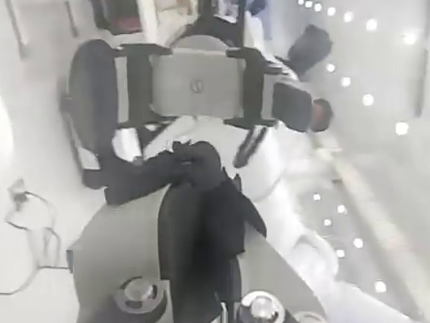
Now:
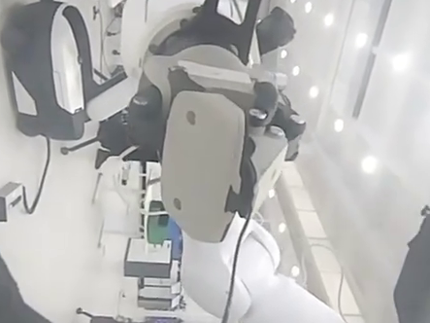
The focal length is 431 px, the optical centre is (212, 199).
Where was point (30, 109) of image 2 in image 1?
[93, 164]
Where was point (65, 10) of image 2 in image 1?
hidden
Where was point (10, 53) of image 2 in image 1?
[69, 118]
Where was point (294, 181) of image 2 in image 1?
[364, 194]
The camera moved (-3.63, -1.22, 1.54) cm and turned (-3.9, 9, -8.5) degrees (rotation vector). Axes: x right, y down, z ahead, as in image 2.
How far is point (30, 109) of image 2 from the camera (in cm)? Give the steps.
In image 1: (93, 164)
Lens distortion: small
Corrected for the turn = (93, 164) rotated by (3.9, -9, 8.5) degrees = (24, 108)
Shift in x = 24 − 30 = -6 px, too small to triangulate
Depth ≈ 229.1 cm
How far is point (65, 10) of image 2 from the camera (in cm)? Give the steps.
In image 1: hidden, so can't triangulate
Depth ≈ 218.3 cm
